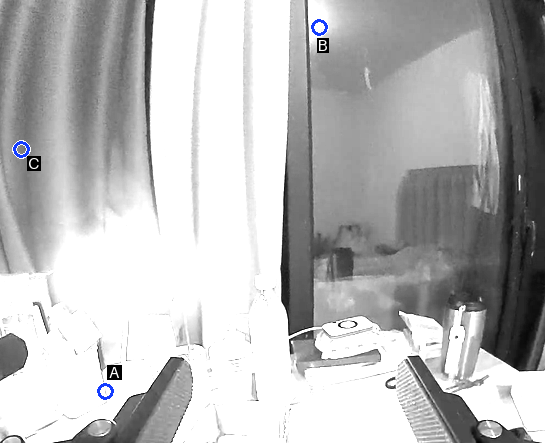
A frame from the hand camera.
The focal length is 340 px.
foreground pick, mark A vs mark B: Mark A
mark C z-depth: 588 millimetres
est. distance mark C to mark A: 546 millimetres
